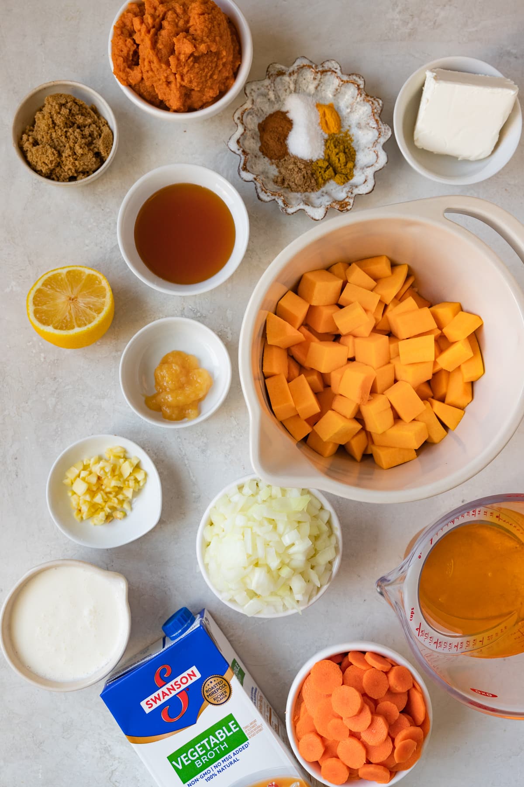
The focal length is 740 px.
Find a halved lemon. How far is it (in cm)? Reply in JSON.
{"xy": [70, 306], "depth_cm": 60.2}
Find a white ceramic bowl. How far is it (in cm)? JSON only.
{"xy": [201, 548], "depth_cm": 60.4}
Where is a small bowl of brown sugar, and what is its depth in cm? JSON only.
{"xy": [65, 133], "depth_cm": 59.3}
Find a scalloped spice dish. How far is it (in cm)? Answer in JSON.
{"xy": [311, 136], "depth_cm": 59.5}
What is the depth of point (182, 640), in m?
0.582
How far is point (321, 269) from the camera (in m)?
0.543
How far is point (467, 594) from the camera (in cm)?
54.8
